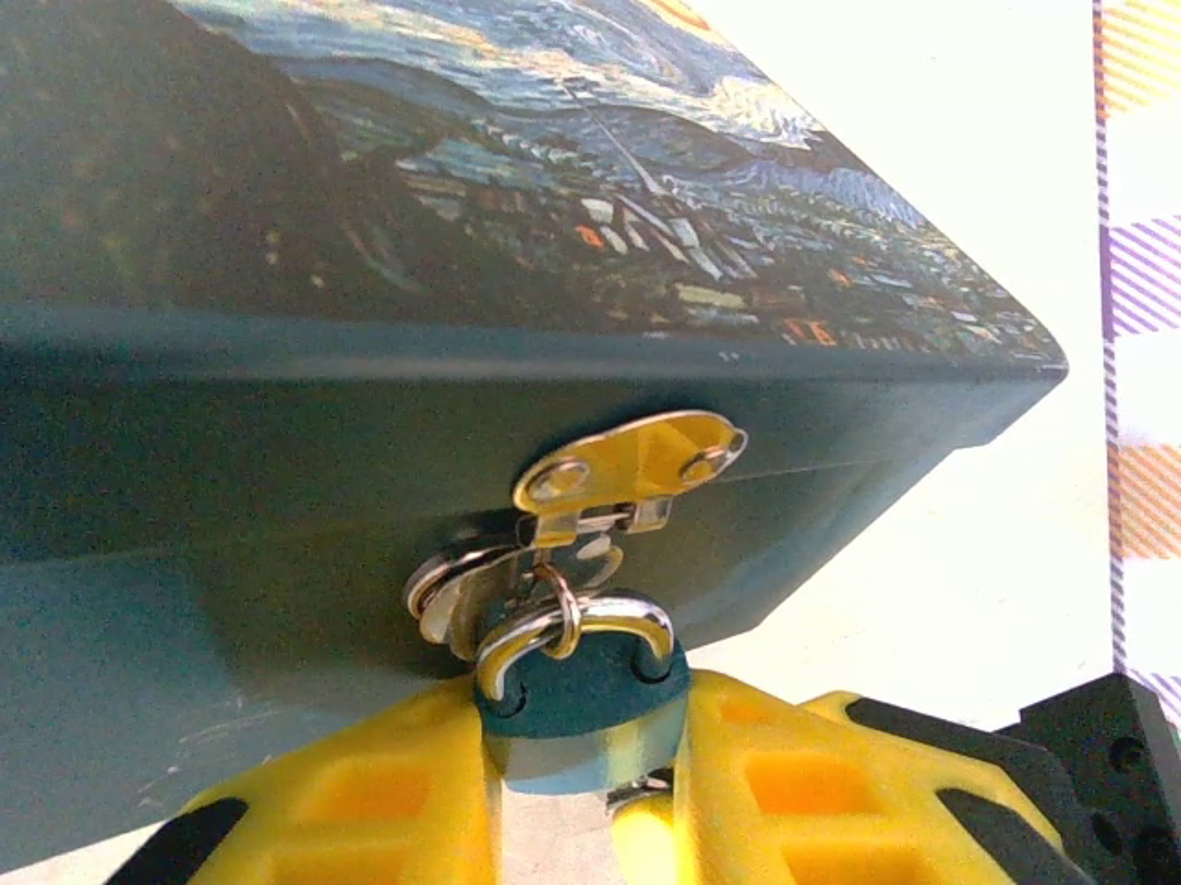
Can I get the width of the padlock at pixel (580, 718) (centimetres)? I'd say 2.4 cm.
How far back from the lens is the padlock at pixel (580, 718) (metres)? The camera is 0.076 m from the padlock at pixel (580, 718).
